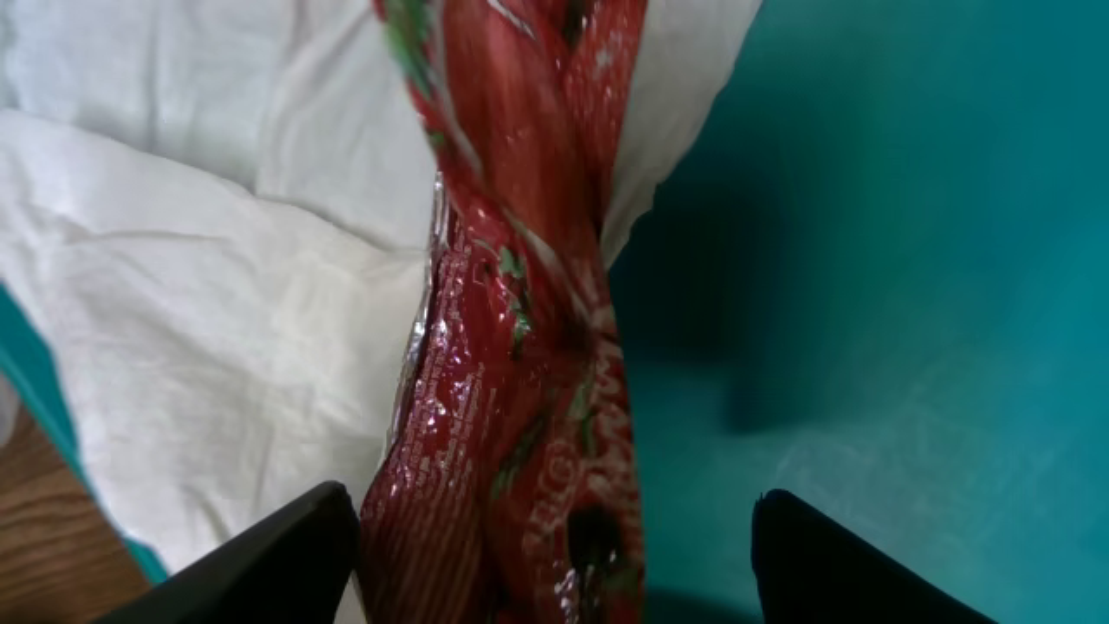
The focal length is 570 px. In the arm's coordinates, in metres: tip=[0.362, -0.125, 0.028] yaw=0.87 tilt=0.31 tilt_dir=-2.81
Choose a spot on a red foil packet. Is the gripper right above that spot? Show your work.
Red foil packet: pixel (503, 529)
Spot straight below the gripper: (550, 512)
Gap right in the image ≈ -0.001 m
Gap up in the image ≈ 0.011 m, ignoring height (the point only appears below the landing spot because of the viewpoint)
Image right, in the arm's axes = (cos(yaw), sin(yaw)) = (cos(0.87), sin(0.87)) = (0.645, 0.764)
Image up, in the arm's axes = (-sin(yaw), cos(yaw)) = (-0.764, 0.645)
Move = gap right × image right + gap up × image up = -0.001 × (0.645, 0.764) + 0.011 × (-0.764, 0.645) = (-0.009, 0.006) m
New position = tip + move = (0.362, -0.125) + (-0.009, 0.006) = (0.353, -0.119) m
Length of the move = √((-0.009)² + 0.006²) = 0.011 m
Lined up (within 0.02 m)? 0.011 < 0.02, so yes
